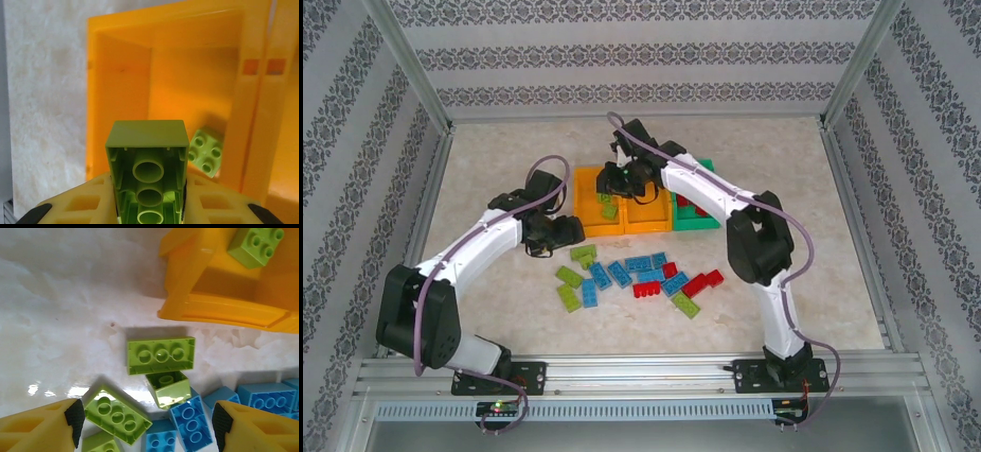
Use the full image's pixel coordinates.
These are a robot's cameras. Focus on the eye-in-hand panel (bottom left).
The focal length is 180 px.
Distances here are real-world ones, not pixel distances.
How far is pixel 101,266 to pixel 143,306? about 4.8 cm
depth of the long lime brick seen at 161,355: about 17.1 cm
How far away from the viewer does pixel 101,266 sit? about 15.0 cm
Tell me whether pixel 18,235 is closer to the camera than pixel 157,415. yes
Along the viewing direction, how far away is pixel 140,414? about 17.4 cm
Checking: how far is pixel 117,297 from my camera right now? about 15.8 cm
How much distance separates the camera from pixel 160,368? about 17.2 cm
